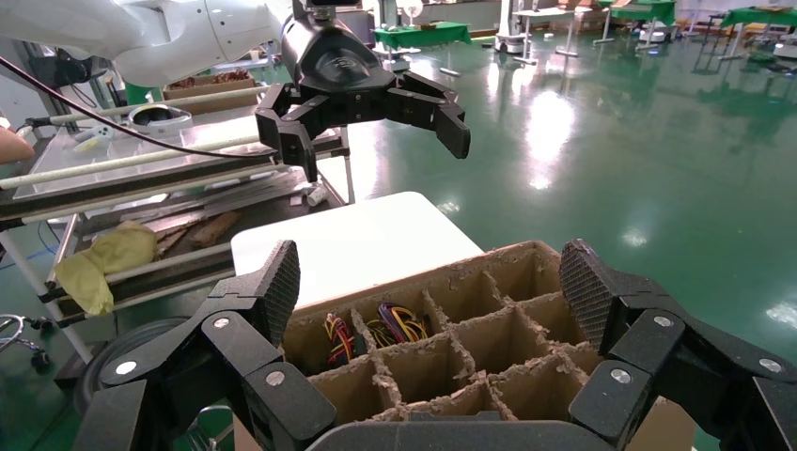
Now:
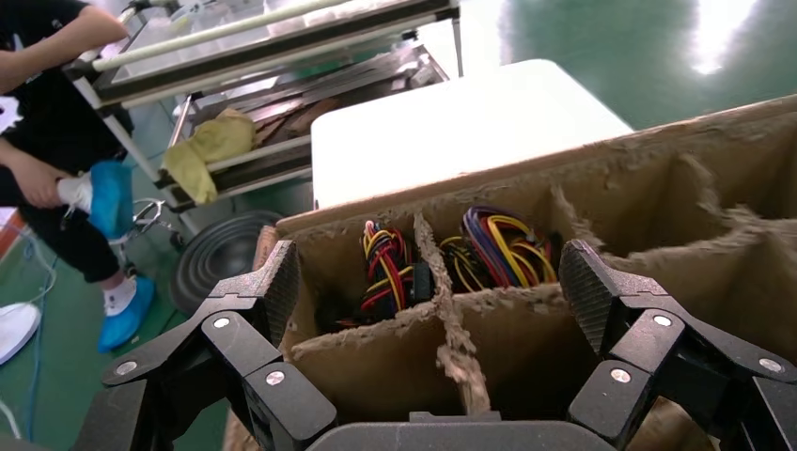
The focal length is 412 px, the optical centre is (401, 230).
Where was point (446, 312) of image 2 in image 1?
[375, 357]
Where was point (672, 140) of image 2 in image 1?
[479, 263]
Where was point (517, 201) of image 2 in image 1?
[405, 299]
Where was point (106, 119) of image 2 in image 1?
[1, 234]
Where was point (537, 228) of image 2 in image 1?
[416, 313]
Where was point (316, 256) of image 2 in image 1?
[291, 337]
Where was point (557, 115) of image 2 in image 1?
[426, 234]
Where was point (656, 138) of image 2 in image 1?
[471, 263]
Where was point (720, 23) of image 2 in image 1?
[534, 159]
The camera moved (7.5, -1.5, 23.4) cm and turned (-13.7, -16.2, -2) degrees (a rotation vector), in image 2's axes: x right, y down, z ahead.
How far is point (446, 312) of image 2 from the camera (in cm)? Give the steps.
Same point in image 1: (375, 357)
Lens distortion: small
Corrected for the turn = (375, 357) rotated by (13.7, 16.2, 2) degrees = (489, 257)
Shift in y = 257 - 312 = -55 px
Pixels from centre = 257 - 230 = 27 px
Depth = (focal length * move down - pixels from centre * move ahead) / shift = (412 * (-1.5) - 27 * 23.4) / (-55) = (-618 - 631.8) / (-55) = -1249.8 / (-55) = 22.7 cm
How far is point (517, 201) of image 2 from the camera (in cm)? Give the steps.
Same point in image 1: (405, 299)
Lens distortion: small
Corrected for the turn = (405, 299) rotated by (13.7, 16.2, 2) degrees = (524, 202)
Shift in x = 524 - 517 = 7 px, too small to triangulate
Depth: about 29.7 cm
